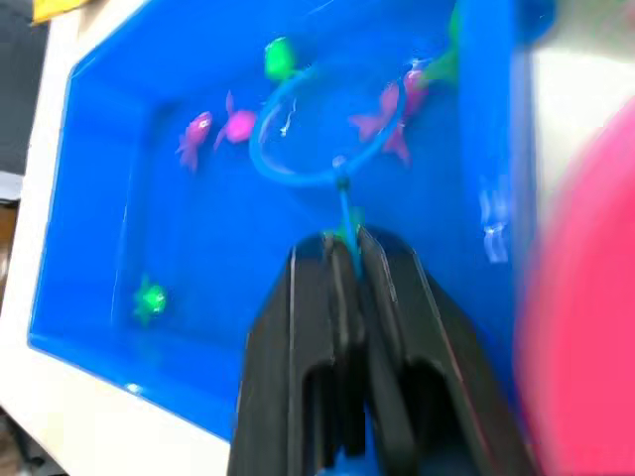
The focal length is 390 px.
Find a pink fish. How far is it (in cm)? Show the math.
Location: (196, 131)
Edges: (184, 165), (200, 114)
Size in the image = √((200 - 184)² + (165 - 114)²) = 53 px
Physical size ≈ 3.6 cm
Distance = focal length × physical size / size in the image = 390 × 3.6 / 53 = 26.5 cm
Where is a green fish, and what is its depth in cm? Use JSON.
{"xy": [151, 299], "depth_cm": 26.0}
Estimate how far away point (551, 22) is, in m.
0.14
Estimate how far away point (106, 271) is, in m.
0.28
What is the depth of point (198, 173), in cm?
25.5
